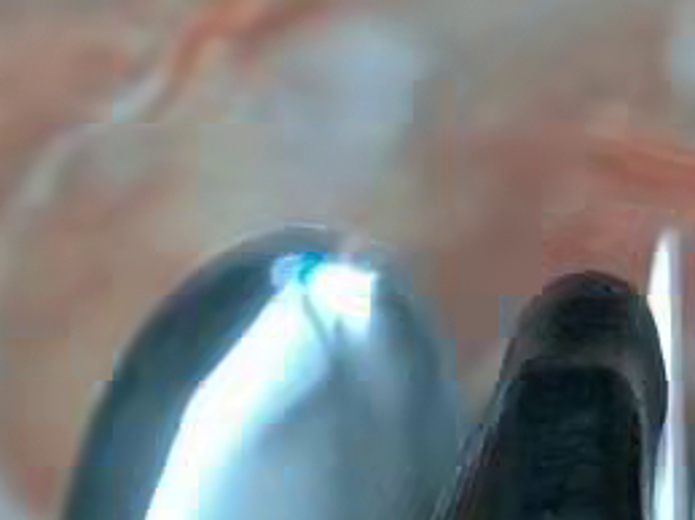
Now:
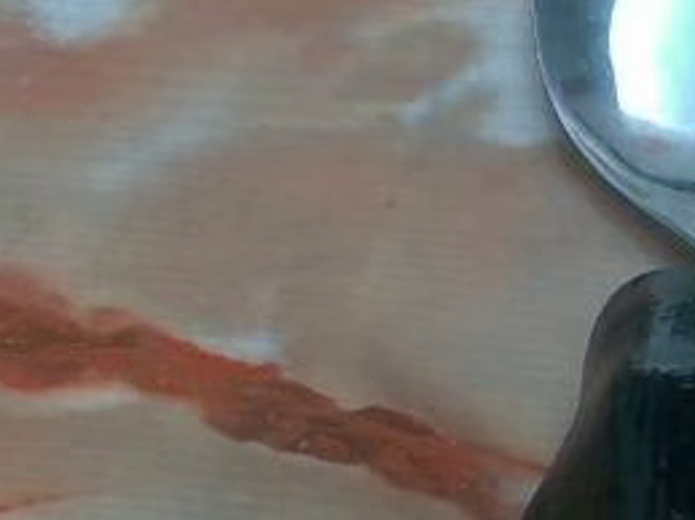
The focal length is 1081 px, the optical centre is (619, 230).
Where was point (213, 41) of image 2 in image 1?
out of view
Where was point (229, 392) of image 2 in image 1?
out of view
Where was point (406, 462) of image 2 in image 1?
out of view
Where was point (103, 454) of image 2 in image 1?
out of view
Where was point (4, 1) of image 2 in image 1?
out of view
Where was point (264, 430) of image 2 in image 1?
out of view
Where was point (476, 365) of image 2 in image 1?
out of view
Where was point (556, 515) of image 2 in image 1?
on the gripper
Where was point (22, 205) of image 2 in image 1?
out of view
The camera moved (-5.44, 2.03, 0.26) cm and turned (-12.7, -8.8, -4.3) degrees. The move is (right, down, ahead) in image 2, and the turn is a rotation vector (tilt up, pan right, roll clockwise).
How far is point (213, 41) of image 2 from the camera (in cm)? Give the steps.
In image 1: out of view, so can't triangulate
Depth ~ 13.2 cm
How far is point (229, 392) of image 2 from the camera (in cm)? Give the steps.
In image 1: out of view, so can't triangulate
Depth ~ 10.9 cm
